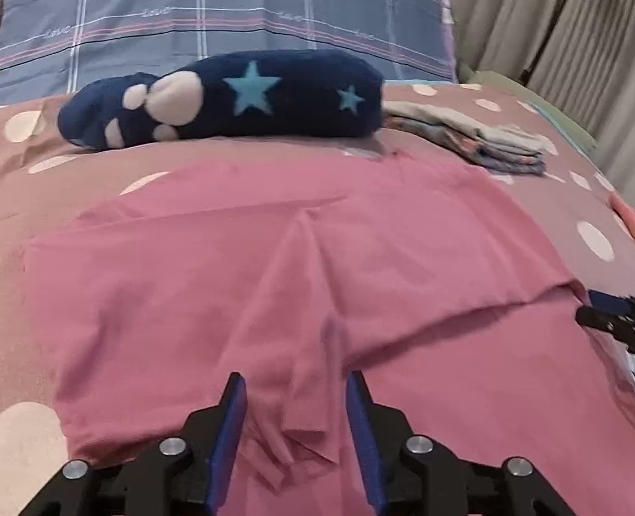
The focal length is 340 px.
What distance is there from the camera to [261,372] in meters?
0.14

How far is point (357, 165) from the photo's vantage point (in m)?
0.30

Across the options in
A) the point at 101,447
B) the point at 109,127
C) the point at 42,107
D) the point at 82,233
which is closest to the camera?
the point at 101,447

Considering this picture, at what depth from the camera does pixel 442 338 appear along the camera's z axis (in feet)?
0.61

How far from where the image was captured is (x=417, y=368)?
16.7cm

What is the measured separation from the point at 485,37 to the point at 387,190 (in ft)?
4.80

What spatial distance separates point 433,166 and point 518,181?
0.524 ft

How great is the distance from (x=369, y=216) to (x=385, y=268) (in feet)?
0.17

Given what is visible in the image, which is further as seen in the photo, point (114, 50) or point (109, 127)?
point (114, 50)

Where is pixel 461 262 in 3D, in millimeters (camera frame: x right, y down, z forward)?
(108, 2, 240)

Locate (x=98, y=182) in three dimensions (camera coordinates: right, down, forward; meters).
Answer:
(-0.172, -0.065, 0.227)

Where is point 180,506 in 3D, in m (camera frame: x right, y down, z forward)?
(-0.029, 0.053, 0.054)

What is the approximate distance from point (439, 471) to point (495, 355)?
151mm

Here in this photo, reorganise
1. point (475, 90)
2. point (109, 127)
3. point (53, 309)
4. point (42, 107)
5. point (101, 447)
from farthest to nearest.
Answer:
point (475, 90) → point (42, 107) → point (109, 127) → point (53, 309) → point (101, 447)

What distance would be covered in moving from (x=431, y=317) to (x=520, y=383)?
0.243 ft

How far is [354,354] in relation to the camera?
16.2 cm

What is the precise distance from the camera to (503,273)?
0.804 ft

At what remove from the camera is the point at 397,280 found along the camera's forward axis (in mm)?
207

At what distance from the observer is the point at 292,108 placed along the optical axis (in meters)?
0.31

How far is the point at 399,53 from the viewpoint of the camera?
3.149 feet

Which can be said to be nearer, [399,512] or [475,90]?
[399,512]

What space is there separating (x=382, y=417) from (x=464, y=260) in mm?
188
